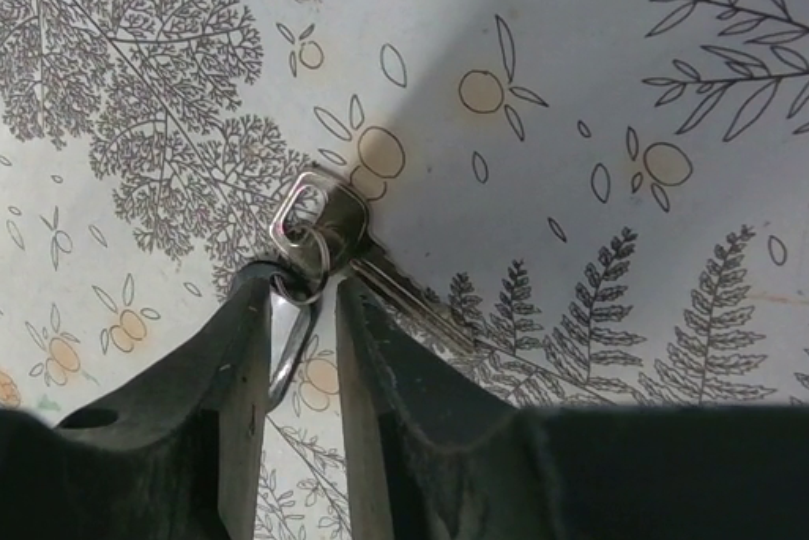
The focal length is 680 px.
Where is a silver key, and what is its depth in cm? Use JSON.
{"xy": [339, 237], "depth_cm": 15.0}
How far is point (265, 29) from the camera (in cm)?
14.3
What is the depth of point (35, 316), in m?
0.217
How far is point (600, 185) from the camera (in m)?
0.122
